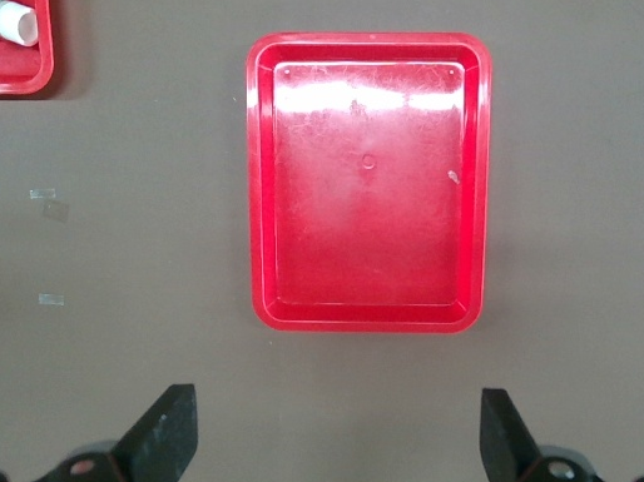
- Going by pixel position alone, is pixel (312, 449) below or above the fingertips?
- below
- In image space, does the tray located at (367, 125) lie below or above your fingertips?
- above
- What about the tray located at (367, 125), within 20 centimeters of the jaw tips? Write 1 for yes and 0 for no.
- 0
